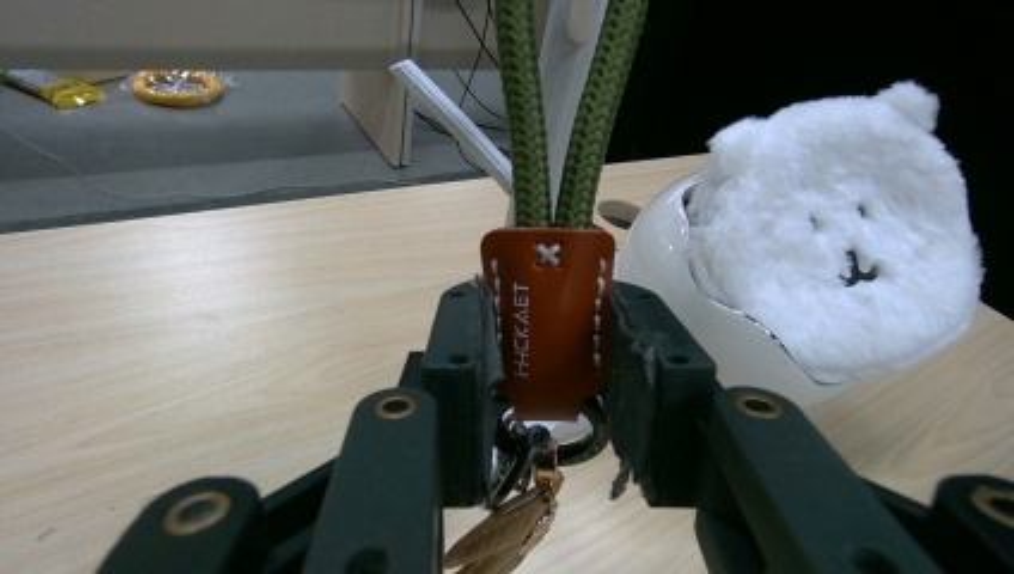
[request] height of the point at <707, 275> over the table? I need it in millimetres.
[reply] 97
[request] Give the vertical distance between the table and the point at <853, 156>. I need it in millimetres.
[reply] 145
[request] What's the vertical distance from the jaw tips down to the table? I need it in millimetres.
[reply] 142
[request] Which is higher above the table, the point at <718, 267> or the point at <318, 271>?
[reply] point at <718, 267>
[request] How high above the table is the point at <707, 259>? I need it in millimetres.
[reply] 103
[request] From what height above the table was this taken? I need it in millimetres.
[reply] 218
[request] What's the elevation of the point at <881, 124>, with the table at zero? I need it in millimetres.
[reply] 158
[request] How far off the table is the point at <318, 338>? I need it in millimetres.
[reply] 0
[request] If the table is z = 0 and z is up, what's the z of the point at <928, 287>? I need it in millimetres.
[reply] 106
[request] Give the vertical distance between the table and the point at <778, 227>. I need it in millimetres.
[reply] 117
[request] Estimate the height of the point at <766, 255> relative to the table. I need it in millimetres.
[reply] 108
